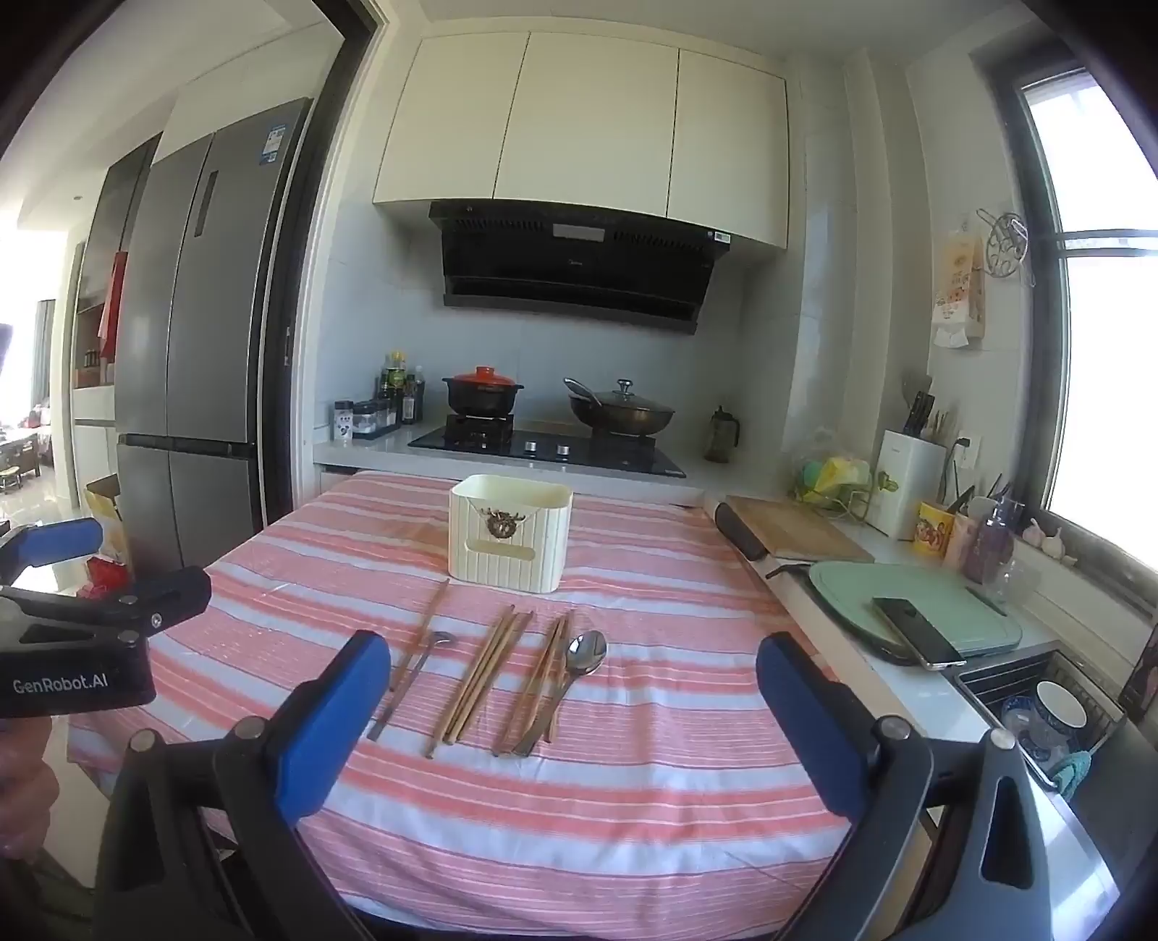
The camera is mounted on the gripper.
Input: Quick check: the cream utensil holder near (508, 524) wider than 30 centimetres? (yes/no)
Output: no
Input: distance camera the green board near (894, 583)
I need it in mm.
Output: 564 millimetres
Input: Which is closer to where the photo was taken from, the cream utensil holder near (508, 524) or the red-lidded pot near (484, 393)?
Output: the cream utensil holder
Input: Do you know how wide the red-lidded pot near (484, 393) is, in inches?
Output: 8.1 inches
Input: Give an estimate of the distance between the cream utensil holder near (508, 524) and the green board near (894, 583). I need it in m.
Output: 0.606 metres
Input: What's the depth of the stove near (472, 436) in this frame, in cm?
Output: 127.4 centimetres
